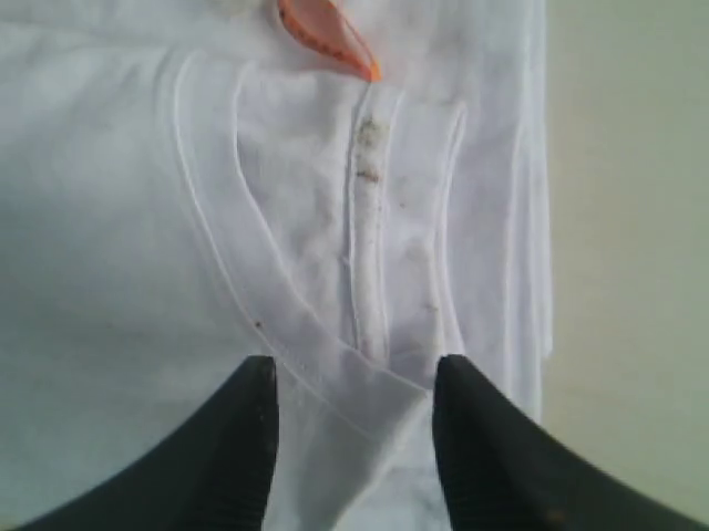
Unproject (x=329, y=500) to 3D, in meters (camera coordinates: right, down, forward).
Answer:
(-0.008, 0.084, 0.181)

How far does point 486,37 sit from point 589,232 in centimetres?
7.0

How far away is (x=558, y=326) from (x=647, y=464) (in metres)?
0.046

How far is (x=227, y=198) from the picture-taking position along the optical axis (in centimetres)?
19.2

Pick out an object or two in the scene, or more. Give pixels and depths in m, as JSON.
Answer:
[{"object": "ribbed collar", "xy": [366, 221], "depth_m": 0.180}, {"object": "orange neck tag", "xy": [324, 33], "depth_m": 0.189}]

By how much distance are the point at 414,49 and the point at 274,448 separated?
0.439ft

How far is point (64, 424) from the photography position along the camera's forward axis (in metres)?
0.206

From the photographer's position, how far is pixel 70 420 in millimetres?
205

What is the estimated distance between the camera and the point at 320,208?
183 mm

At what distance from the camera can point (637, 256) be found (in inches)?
6.46

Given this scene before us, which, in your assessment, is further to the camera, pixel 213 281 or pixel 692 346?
pixel 213 281

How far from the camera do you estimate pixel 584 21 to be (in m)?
0.169

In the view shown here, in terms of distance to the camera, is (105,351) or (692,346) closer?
(692,346)

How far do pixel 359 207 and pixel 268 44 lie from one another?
6.9cm

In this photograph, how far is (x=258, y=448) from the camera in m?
0.099

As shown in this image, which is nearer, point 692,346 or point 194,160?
point 692,346

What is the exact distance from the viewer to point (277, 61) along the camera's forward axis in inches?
7.63

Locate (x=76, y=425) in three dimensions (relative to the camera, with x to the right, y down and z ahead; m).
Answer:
(-0.103, 0.067, 0.205)
